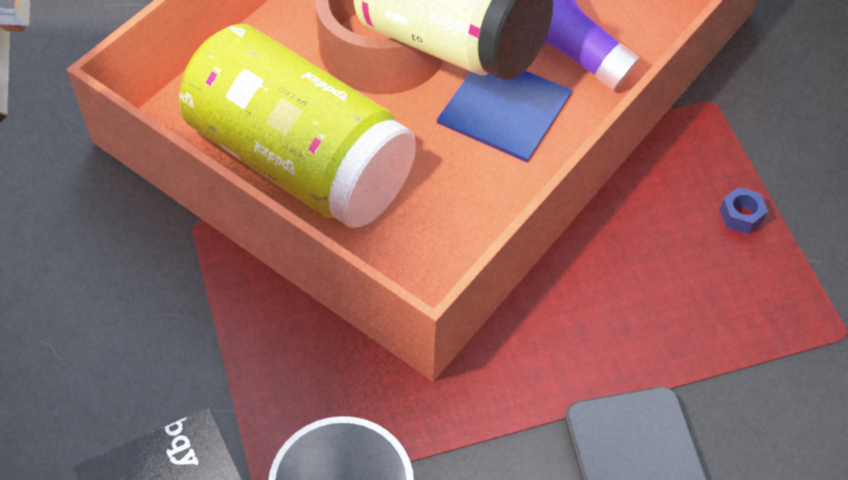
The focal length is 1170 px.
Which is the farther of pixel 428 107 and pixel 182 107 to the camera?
pixel 428 107

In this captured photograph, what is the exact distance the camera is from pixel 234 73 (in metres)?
0.748

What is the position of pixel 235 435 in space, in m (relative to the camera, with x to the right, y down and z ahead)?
(-0.112, 0.116, 0.698)

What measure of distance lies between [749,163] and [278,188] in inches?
12.82

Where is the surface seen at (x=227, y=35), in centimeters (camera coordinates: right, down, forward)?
(-12.8, -13.3, 76.4)

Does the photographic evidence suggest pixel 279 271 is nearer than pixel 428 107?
Yes

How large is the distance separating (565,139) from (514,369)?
0.184 metres

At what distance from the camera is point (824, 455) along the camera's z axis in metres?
0.696

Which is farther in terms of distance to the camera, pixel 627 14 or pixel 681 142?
pixel 627 14

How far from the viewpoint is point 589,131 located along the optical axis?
82.5 cm

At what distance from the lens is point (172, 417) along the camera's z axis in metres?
0.704

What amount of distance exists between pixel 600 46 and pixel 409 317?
26.9 cm

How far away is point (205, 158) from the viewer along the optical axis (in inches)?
28.21

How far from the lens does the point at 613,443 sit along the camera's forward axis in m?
0.688

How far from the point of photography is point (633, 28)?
880 mm

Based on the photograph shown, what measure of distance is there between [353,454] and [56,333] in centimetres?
23.8

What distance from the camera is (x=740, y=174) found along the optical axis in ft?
2.654
